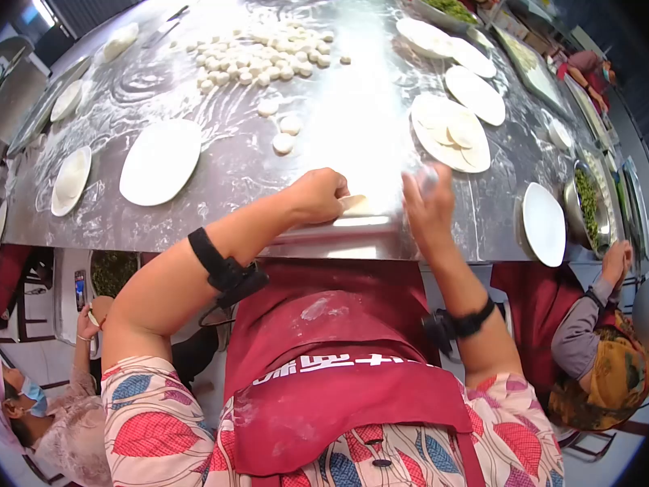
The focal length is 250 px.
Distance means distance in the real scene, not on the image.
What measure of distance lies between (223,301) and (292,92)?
402mm

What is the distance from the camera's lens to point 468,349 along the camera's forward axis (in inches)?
11.81

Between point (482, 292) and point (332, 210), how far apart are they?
0.790ft

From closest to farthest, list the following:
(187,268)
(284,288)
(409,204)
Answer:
(187,268) → (409,204) → (284,288)

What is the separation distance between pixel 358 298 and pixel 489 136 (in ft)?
1.57

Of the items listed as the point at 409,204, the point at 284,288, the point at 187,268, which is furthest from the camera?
the point at 284,288

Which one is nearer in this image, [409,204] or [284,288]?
[409,204]

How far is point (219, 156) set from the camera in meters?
0.39

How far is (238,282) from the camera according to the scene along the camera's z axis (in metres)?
0.27

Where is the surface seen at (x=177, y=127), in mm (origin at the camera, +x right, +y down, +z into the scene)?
(-275, -224, 374)

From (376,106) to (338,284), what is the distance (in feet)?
1.14

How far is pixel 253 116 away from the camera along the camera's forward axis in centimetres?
40.4

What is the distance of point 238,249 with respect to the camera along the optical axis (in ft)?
0.78

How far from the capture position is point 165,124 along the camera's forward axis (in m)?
0.38

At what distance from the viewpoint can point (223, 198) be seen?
37.6cm

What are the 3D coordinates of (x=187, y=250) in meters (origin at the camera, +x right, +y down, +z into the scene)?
(-0.131, 0.006, 0.212)

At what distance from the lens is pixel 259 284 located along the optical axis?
29.5cm

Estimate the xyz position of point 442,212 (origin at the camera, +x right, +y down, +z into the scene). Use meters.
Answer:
(0.147, -0.040, 0.284)

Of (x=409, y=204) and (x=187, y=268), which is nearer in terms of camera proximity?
(x=187, y=268)

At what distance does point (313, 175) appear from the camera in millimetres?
288

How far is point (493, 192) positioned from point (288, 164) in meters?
0.41

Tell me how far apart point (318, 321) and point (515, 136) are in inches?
25.85
